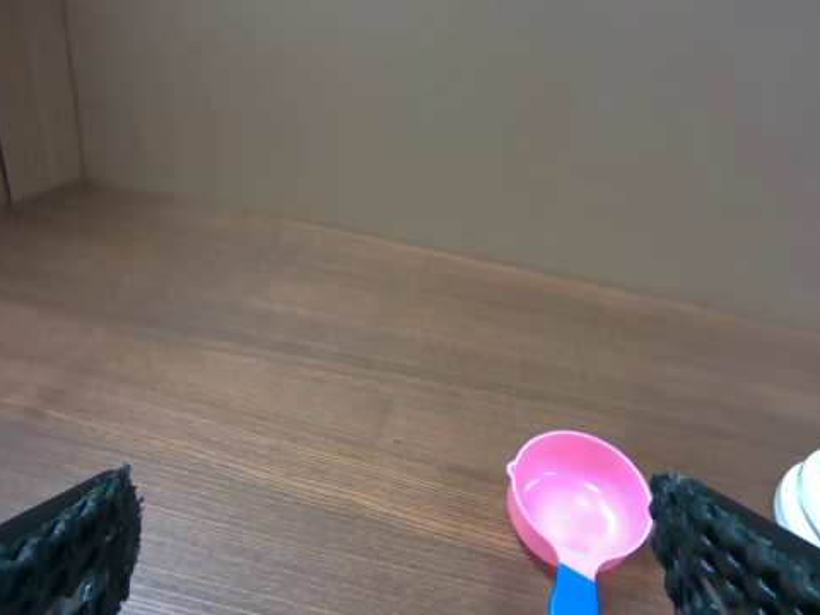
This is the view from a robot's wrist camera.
If someone accidentally deleted half the image and the handle at (574, 588) survived, which half went, left or right?
(A) right
(B) left
Answer: (B) left
Swinging the camera to the left, is the handle at (574, 588) lost from view earlier or later than the middle of the current shot?
(A) later
(B) earlier
Answer: (B) earlier
